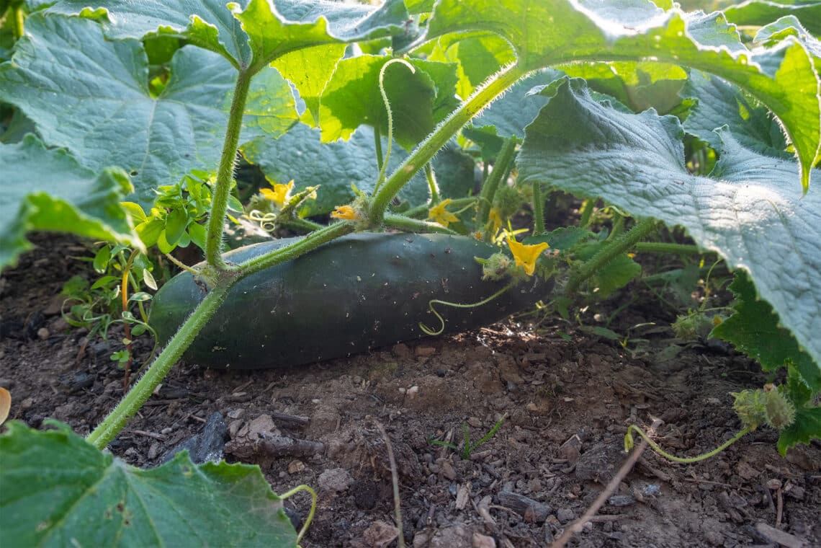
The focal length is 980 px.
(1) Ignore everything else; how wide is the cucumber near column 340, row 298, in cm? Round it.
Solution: That'd be about 6 centimetres.
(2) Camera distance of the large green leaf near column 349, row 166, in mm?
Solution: It's about 603 millimetres away.
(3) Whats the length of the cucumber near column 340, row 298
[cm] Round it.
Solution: I'd guess 20 centimetres.
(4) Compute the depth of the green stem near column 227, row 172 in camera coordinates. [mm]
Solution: About 441 millimetres.
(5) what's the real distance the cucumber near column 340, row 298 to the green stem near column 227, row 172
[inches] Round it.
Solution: Roughly 3 inches in a straight line.
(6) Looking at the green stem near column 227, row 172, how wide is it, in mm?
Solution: About 8 millimetres, judging by the image.
